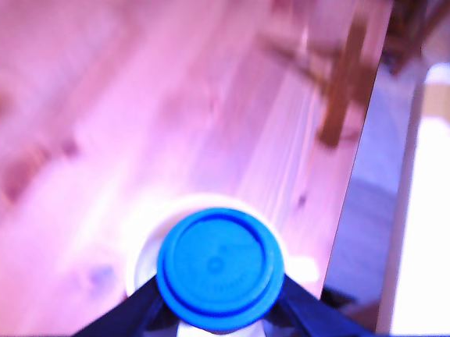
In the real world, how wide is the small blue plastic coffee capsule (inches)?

1.3 inches

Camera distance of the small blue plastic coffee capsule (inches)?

3.5 inches

